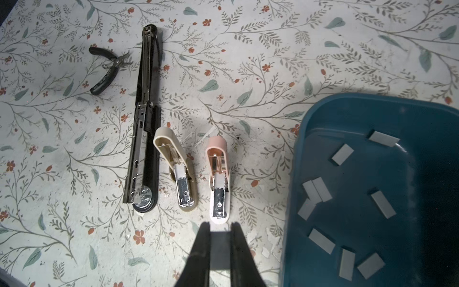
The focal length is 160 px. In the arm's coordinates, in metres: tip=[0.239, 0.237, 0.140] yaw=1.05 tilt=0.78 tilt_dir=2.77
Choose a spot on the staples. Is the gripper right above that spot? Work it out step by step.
Staples: pixel (382, 205)
Where the gripper would land: (233, 209)
Gap right in the image ≈ 0.175 m
Gap up in the image ≈ 0.006 m
Image right, in the arm's axes = (cos(yaw), sin(yaw)) = (cos(1.05), sin(1.05)) = (0.498, 0.867)
Image up, in the arm's axes = (-sin(yaw), cos(yaw)) = (-0.867, 0.498)
Move = gap right × image right + gap up × image up = 0.175 × (0.498, 0.867) + 0.006 × (-0.867, 0.498) = (0.082, 0.155) m
Target = tip + move = (0.239, 0.237) + (0.082, 0.155) = (0.321, 0.392) m
Distance to move = √(0.082² + 0.155²) = 0.175 m
Lined up (within 0.02 m)? 0.175 ≥ 0.02, so no
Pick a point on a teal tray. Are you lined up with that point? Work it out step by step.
Teal tray: pixel (295, 174)
Where the gripper would land: (233, 209)
Gap right in the image ≈ 0.066 m
Gap up in the image ≈ 0.036 m
Image right, in the arm's axes = (cos(yaw), sin(yaw)) = (cos(1.05), sin(1.05)) = (0.498, 0.867)
Image up, in the arm's axes = (-sin(yaw), cos(yaw)) = (-0.867, 0.498)
Move = gap right × image right + gap up × image up = 0.066 × (0.498, 0.867) + 0.036 × (-0.867, 0.498) = (0.002, 0.075) m
Target = tip + move = (0.239, 0.237) + (0.002, 0.075) = (0.241, 0.312) m
Distance to move = √(0.002² + 0.075²) = 0.075 m
Lined up (within 0.02 m)? 0.075 ≥ 0.02, so no
